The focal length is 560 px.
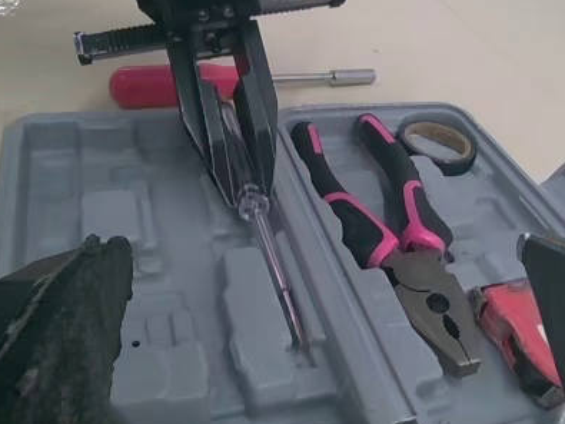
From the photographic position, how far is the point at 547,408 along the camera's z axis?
0.643 feet

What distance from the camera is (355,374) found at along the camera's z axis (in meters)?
0.188

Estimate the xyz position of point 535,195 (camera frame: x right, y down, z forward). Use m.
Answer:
(0.126, -0.008, 0.275)

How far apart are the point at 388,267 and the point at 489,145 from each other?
0.116 m

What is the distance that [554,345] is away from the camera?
0.089m

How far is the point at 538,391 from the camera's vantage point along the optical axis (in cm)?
19.9

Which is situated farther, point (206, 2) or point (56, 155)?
point (56, 155)

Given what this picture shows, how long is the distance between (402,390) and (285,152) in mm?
131

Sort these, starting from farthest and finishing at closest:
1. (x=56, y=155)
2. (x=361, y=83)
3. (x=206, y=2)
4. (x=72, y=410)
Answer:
(x=361, y=83) → (x=56, y=155) → (x=206, y=2) → (x=72, y=410)

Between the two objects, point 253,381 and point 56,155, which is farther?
point 56,155

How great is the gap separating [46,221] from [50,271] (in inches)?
6.50

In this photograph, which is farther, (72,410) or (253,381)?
(253,381)

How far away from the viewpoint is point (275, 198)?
24.8cm

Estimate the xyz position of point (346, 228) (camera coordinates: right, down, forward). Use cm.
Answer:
(2.8, 0.7, 24.5)

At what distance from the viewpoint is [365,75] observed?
1.212 feet

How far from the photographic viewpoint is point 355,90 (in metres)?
0.365

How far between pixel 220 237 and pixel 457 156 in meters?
0.145

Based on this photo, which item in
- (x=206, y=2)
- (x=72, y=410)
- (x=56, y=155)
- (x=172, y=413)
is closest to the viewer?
(x=72, y=410)

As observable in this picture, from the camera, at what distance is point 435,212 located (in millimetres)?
253

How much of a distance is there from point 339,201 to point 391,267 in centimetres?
4.0

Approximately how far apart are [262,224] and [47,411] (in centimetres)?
17.5

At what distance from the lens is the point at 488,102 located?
379 mm

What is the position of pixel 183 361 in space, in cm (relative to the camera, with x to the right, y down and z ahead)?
(-3.2, 4.9, 18.7)
